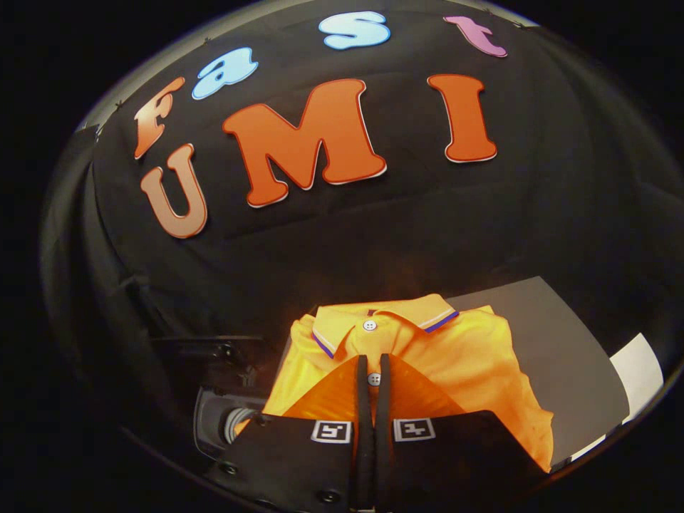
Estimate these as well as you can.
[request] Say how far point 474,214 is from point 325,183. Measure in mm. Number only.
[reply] 409
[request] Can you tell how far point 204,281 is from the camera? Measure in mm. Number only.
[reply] 760
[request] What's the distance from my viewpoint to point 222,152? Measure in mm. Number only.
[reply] 512
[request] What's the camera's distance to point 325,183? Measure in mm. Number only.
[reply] 550
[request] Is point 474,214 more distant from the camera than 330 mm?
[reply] Yes.
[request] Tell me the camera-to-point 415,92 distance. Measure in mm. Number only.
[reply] 390
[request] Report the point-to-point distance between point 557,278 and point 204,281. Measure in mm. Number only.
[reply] 1398
